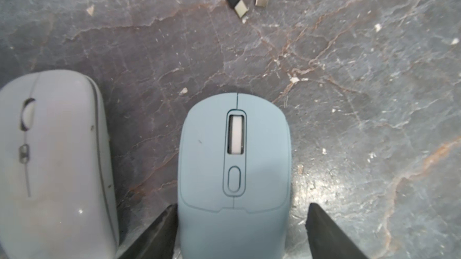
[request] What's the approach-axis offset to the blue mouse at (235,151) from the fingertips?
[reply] 0.8 centimetres.
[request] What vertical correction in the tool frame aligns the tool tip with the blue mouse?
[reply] I'd say 3.5 centimetres up.
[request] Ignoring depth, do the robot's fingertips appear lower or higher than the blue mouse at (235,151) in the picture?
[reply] In the picture, the robot's fingertips appear lower than the blue mouse at (235,151).
